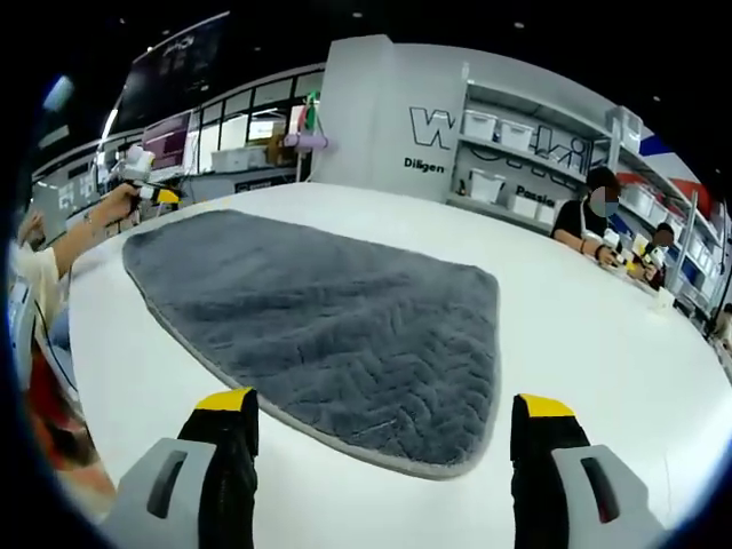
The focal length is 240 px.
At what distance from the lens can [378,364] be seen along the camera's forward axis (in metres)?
0.187

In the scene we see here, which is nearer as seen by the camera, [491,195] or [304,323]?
[304,323]

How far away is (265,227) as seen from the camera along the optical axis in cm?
44.3

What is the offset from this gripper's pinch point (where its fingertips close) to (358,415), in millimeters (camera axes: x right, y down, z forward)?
(-25, 32, 17)

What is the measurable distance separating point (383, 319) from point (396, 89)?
9.570ft

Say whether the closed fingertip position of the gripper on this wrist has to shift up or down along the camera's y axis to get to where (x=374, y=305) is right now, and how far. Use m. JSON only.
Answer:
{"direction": "up", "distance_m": 0.033}

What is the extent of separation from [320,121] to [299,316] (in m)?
2.988

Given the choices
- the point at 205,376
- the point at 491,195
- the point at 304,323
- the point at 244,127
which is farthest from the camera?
the point at 244,127

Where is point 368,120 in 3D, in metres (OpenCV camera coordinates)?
(-0.120, -1.873, 2.301)

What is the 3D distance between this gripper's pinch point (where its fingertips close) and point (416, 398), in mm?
46

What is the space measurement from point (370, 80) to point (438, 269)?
2898 millimetres

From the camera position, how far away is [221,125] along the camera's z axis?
3.582 metres

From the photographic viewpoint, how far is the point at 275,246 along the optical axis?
36.2cm

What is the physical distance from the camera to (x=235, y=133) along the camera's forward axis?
357.5 centimetres

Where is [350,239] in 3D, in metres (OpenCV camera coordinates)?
(-0.051, -0.081, 0.426)

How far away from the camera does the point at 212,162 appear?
2.023 metres

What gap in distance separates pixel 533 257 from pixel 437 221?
0.946 feet

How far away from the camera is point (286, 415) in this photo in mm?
135

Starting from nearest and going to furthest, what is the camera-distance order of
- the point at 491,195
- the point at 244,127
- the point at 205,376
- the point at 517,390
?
the point at 205,376 → the point at 517,390 → the point at 491,195 → the point at 244,127

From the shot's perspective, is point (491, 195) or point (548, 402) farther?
point (491, 195)

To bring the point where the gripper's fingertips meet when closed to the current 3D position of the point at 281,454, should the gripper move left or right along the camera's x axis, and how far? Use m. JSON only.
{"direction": "left", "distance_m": 0.070}

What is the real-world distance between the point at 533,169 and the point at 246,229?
2.753 metres

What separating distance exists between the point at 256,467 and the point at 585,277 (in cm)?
74.2

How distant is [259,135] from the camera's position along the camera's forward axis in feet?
11.365

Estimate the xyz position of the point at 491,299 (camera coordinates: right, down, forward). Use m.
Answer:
(0.149, 0.019, 0.299)

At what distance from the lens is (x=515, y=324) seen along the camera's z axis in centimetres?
25.8

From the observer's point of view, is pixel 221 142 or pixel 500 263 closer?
pixel 500 263
